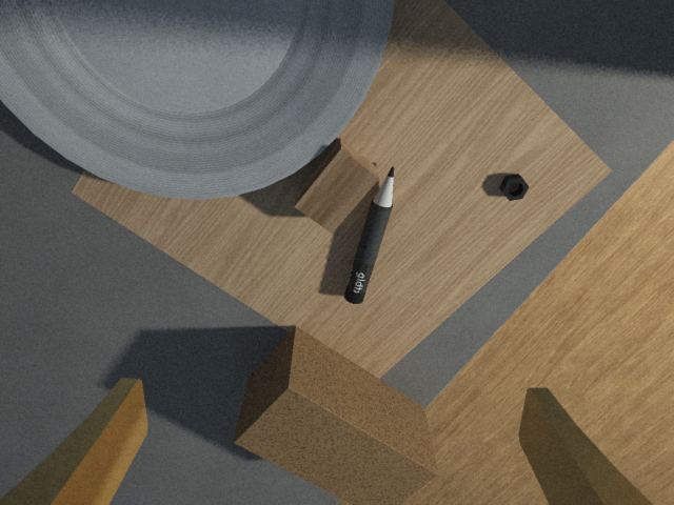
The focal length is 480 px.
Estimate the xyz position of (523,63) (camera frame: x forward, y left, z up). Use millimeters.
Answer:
(309, -120, 121)

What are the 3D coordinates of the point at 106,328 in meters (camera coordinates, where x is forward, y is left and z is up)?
(0.404, 0.192, -0.064)

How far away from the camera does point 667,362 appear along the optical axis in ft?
4.288

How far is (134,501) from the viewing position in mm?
504

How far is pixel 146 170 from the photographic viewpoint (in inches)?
12.74

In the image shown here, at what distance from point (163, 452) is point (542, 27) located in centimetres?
48.0

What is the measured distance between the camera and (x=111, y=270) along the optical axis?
0.378 metres

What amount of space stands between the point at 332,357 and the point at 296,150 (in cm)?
17.8

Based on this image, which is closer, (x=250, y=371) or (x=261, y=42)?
(x=261, y=42)

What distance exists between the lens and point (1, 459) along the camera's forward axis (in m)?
0.475

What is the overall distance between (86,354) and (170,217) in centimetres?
15.7

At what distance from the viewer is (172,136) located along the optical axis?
0.321m

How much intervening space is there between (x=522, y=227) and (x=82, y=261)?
338 mm

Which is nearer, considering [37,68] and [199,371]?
[37,68]

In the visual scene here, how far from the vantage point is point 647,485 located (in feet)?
5.036

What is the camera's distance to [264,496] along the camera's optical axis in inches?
19.72

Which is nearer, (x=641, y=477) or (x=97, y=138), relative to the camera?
(x=97, y=138)
